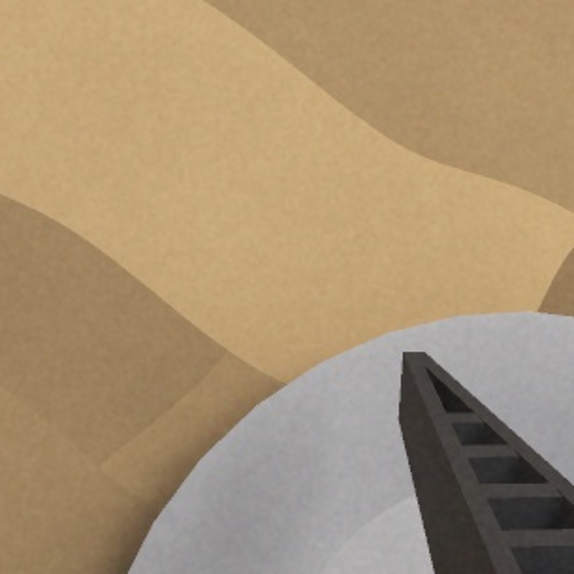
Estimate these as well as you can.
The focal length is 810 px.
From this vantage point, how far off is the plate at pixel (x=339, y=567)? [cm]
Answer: 16.3cm
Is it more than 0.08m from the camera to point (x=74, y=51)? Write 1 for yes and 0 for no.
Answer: 1
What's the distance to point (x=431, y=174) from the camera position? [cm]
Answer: 16.6cm
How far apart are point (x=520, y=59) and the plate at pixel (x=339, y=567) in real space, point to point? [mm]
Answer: 110mm
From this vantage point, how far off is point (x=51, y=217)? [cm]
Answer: 16.0cm
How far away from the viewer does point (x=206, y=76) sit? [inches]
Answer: 6.4in
